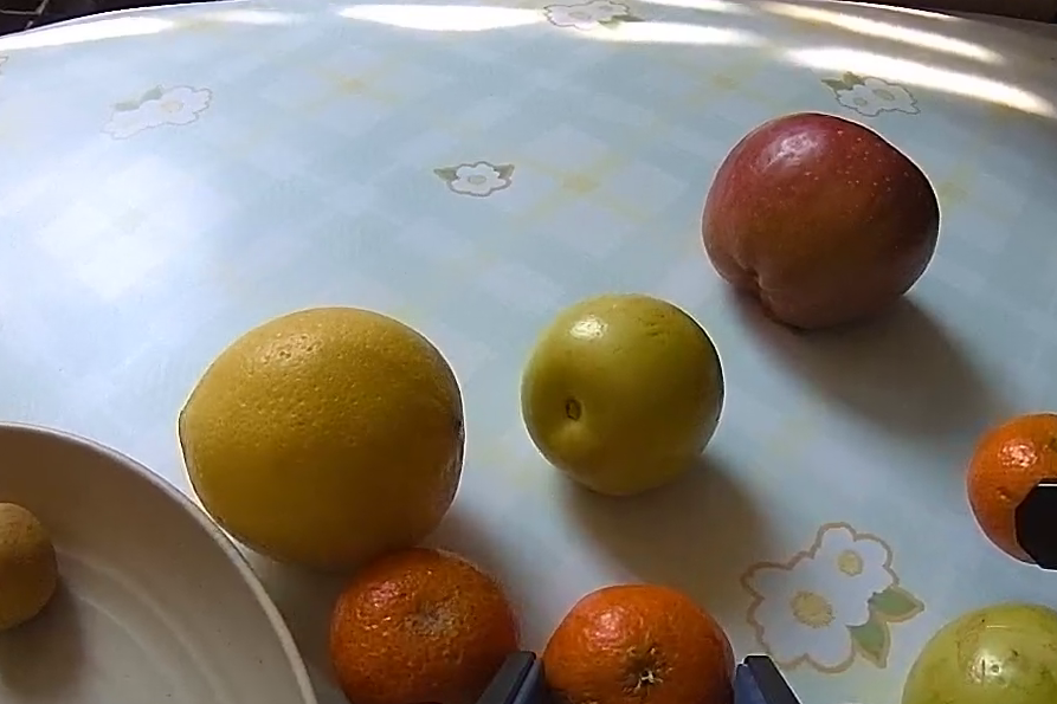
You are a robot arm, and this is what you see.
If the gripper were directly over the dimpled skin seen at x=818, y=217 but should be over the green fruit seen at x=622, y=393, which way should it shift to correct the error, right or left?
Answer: Left
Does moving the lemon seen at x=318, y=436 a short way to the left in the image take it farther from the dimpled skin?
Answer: Yes
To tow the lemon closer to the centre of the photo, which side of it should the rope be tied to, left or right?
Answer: Right
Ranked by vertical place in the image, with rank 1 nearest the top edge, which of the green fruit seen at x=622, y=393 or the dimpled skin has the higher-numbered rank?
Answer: The green fruit
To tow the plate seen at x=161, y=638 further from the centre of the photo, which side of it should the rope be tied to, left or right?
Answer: Left
